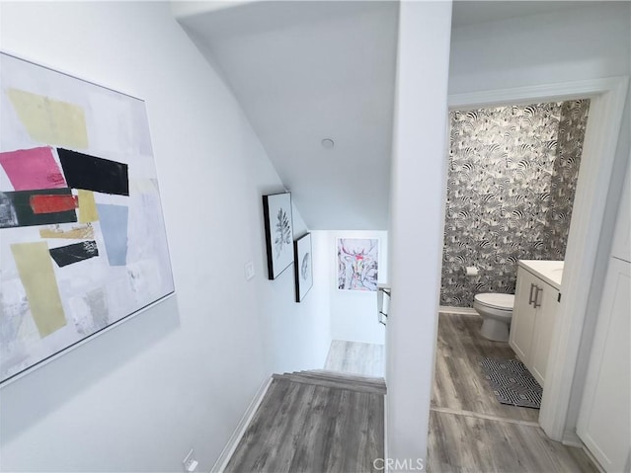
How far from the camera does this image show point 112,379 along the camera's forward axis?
95cm

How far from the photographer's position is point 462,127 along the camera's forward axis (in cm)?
312

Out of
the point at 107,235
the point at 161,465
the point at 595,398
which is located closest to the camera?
the point at 107,235

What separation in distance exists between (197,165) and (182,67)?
43 centimetres

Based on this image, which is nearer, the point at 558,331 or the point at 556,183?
the point at 558,331

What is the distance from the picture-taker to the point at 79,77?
0.80m

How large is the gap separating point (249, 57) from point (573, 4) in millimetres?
1525

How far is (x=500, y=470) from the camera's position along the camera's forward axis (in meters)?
1.52

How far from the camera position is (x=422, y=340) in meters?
1.14

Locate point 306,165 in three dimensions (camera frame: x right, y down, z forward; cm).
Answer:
(-7, -59, 225)

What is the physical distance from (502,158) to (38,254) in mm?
3809

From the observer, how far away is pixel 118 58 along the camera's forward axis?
951 mm

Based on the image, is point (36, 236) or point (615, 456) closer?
point (36, 236)

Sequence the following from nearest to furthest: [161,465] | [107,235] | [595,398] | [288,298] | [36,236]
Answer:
[36,236], [107,235], [161,465], [595,398], [288,298]

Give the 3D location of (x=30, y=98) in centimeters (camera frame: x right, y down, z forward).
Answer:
(-74, -36, 70)

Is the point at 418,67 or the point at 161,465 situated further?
the point at 161,465

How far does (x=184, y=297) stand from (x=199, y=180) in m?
0.58

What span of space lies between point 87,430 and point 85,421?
3 cm

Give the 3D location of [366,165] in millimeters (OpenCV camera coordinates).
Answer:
(405, -562, 2147)

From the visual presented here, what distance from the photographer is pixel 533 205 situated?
308cm

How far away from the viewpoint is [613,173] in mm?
1362

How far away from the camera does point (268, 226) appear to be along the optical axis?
6.90 ft

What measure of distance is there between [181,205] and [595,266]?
84.3 inches
